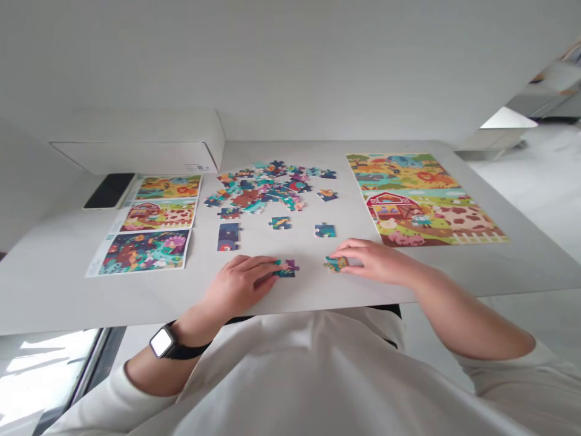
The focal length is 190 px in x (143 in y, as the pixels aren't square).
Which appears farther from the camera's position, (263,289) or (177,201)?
(177,201)

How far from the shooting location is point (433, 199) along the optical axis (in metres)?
0.542

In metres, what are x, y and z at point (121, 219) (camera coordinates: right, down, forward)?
(-0.411, 0.006, 0.470)

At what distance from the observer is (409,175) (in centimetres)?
60.9

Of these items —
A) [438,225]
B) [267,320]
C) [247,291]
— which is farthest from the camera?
[438,225]

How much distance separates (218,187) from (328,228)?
1.107ft

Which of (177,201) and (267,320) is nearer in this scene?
(267,320)

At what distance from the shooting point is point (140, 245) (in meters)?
0.418

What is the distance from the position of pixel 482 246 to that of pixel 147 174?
0.922 meters

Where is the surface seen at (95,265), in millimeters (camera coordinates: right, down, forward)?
(-403, 132, 394)

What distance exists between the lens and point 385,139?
763 mm

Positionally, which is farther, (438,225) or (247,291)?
(438,225)

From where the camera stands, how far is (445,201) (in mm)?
540

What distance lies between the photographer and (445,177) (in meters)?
0.613

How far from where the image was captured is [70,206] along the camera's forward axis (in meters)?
0.488

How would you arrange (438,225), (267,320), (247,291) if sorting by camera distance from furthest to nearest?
1. (438,225)
2. (267,320)
3. (247,291)

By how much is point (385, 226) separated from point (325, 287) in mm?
250

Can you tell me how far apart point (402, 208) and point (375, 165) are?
235 mm

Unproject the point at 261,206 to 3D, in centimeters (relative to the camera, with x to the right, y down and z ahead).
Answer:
(-7.5, -3.9, 50.2)

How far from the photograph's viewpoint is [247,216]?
1.573ft

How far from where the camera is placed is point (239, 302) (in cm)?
29.5

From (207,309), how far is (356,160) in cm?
67.4

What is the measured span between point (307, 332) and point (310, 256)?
0.179m
